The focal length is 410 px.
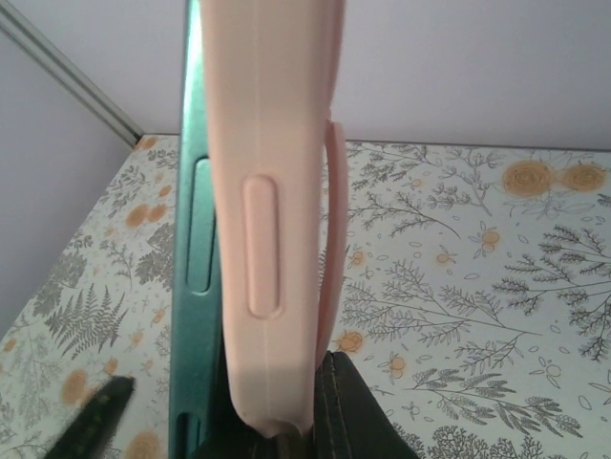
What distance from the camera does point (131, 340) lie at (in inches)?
18.27

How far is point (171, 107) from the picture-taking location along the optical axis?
62.0 cm

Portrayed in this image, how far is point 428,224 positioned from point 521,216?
76 millimetres

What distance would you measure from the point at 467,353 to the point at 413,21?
0.842 ft

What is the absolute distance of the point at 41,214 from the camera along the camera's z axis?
2.115 ft

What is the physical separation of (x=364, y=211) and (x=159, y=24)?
1.020 feet

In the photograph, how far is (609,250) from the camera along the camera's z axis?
11.99 inches

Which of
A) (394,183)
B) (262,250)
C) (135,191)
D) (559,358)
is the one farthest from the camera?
(135,191)

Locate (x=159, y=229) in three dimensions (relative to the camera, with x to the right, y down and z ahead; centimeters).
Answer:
(-19.7, 0.1, 54.9)

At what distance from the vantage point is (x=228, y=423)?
6.3cm

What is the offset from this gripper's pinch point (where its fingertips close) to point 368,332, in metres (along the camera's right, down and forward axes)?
(0.054, 0.053, 0.255)

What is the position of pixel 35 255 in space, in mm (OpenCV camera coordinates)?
(-437, 42, 646)

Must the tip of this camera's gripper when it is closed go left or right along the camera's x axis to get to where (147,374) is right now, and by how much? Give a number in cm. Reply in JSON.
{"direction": "left", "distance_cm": 16.7}

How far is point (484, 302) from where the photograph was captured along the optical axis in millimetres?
323

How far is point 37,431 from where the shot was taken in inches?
17.79

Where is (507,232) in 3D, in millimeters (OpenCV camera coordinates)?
(168, 3, 344)

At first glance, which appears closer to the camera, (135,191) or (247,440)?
(247,440)

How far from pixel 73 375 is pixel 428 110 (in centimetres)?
49.5

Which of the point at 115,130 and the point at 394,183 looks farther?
the point at 115,130

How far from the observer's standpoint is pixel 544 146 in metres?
0.379

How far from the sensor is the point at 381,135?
465 millimetres

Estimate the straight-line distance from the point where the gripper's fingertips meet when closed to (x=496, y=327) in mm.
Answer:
261

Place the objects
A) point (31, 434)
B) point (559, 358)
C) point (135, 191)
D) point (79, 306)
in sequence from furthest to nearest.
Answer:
point (135, 191) → point (79, 306) → point (31, 434) → point (559, 358)

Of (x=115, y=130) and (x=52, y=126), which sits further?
(x=115, y=130)

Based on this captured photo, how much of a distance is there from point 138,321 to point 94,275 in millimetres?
134

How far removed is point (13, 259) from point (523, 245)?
693 mm

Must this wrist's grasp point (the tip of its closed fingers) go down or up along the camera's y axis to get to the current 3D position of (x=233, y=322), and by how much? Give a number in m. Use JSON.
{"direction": "up", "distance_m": 0.023}
